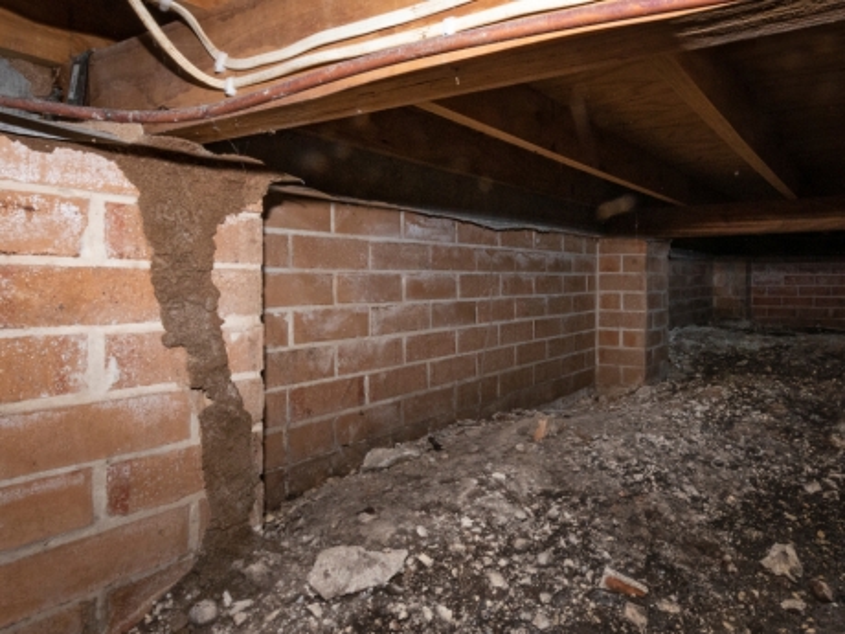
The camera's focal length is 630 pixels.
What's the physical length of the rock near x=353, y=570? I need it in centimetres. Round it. Around 15 centimetres
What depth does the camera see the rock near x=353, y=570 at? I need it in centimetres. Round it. Around 95 centimetres
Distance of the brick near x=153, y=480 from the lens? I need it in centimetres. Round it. Around 89 centimetres
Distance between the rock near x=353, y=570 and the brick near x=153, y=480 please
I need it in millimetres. Around 319 millimetres
